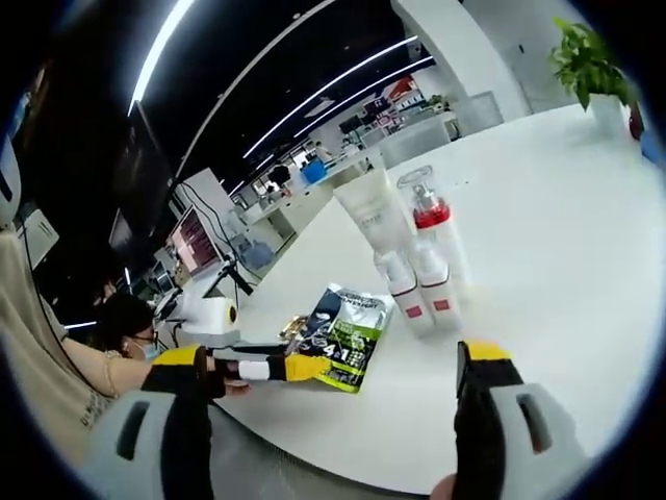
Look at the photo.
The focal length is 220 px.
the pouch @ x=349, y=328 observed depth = 28 cm.
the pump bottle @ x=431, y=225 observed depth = 19 cm.
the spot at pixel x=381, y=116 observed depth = 411 cm.
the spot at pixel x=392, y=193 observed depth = 21 cm.
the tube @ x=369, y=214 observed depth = 22 cm.
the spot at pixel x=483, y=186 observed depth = 40 cm.
